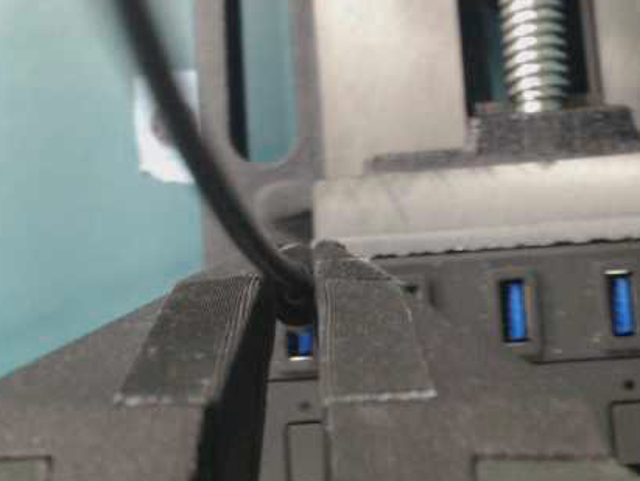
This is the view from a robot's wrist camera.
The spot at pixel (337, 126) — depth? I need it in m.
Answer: It's 0.232 metres away.
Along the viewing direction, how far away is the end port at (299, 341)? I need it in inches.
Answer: Close to 7.7 inches.
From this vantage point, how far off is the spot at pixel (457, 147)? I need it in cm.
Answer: Its depth is about 23.1 centimetres.
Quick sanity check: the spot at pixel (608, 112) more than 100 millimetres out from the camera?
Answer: yes
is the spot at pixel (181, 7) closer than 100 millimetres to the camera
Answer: no
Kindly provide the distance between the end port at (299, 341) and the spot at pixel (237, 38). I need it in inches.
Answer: About 4.1 inches.
